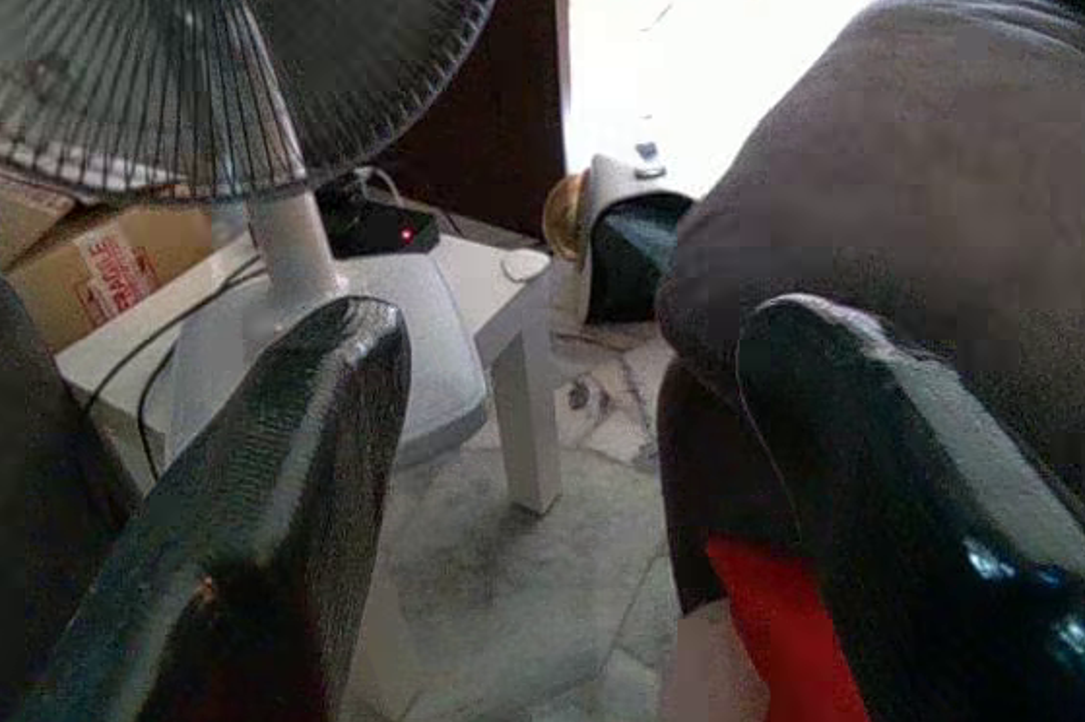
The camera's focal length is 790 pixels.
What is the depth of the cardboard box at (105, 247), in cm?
80.6
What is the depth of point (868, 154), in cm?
40.8
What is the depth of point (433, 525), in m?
0.956
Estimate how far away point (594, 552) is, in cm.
90.9
